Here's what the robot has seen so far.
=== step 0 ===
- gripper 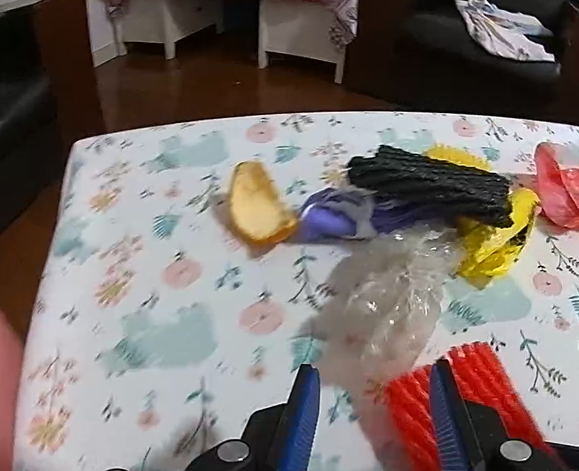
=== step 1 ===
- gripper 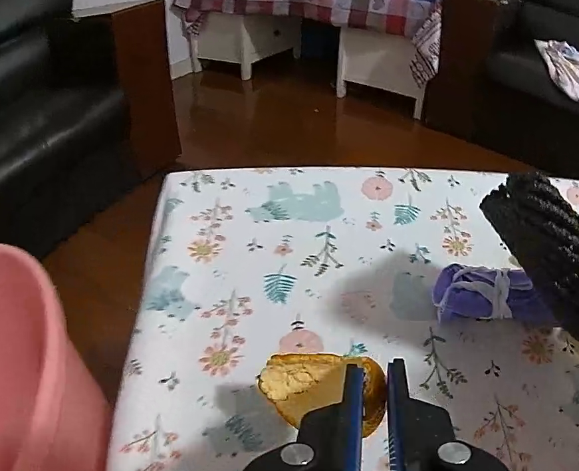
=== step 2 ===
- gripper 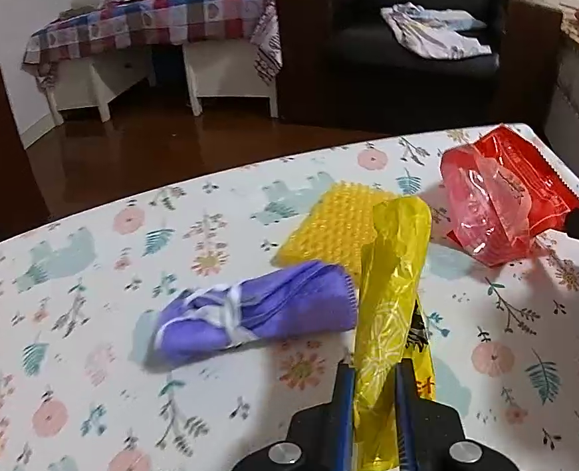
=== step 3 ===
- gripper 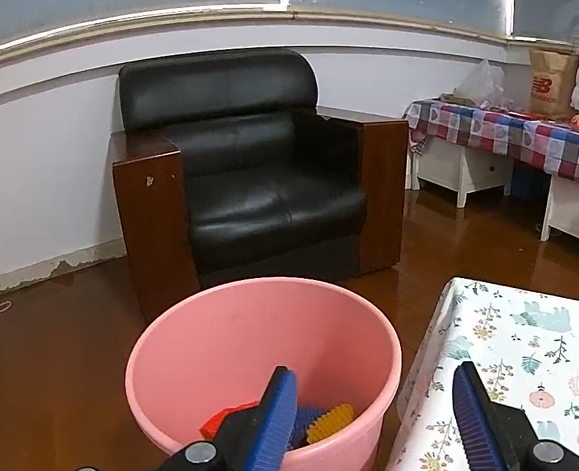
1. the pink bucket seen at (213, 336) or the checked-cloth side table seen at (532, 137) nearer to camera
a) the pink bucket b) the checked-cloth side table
a)
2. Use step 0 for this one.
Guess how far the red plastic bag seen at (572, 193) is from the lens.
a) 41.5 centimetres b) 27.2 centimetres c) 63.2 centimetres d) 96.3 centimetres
b)
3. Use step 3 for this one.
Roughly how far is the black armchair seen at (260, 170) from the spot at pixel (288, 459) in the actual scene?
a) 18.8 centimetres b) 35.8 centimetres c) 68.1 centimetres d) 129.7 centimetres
d)
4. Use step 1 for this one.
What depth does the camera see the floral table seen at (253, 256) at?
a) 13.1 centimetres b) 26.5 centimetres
b)
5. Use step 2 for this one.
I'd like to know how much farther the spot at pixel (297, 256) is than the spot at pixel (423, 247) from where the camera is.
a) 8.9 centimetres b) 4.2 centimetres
a)
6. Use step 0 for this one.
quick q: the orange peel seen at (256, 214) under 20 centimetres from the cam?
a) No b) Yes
a)
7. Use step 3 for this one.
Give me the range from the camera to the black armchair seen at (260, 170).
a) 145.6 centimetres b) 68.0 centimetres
a)
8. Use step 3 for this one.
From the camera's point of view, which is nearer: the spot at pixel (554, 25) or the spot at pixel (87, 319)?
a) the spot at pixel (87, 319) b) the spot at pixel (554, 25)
a)
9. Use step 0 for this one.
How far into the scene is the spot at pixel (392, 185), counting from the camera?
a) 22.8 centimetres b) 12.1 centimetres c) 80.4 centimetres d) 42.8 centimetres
a)
